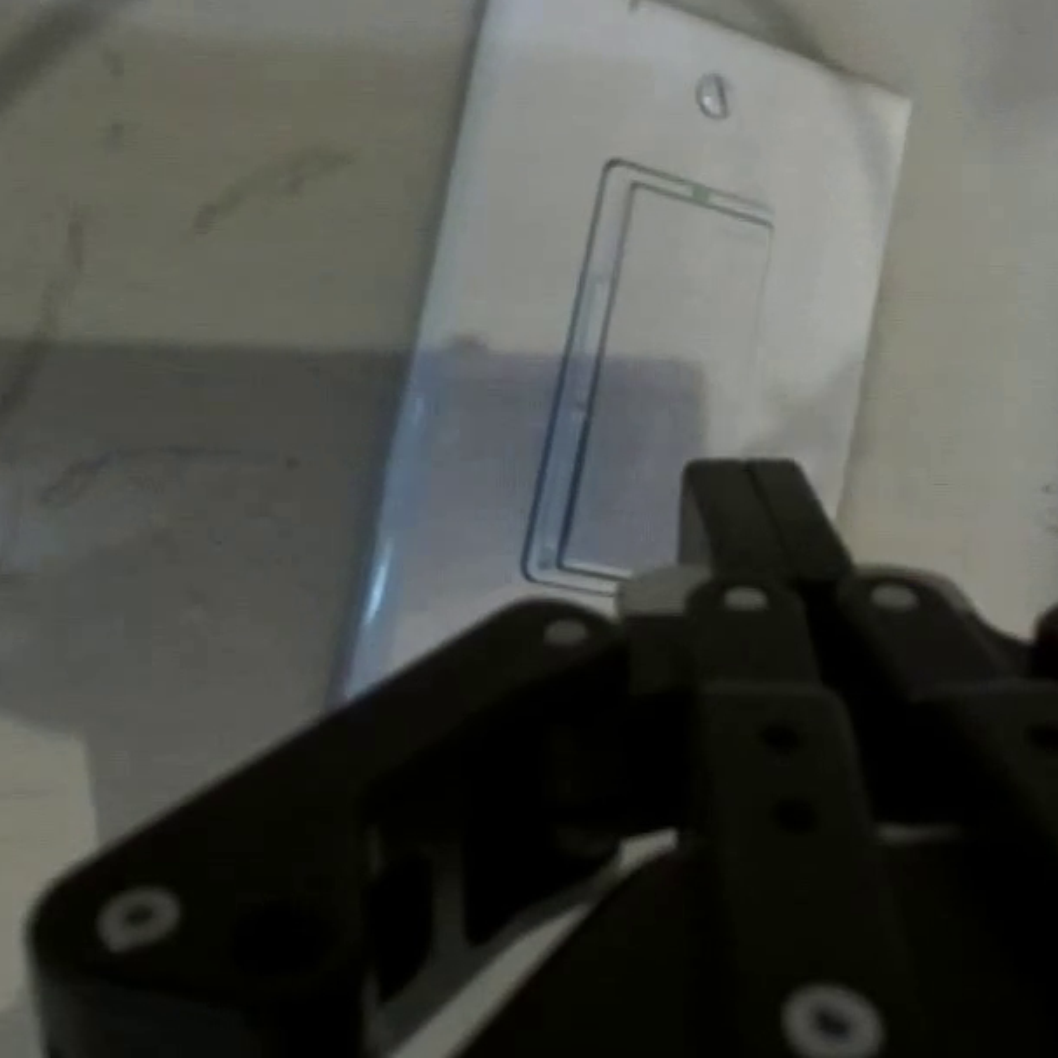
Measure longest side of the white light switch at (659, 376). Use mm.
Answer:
It measures roughly 65 millimeters.
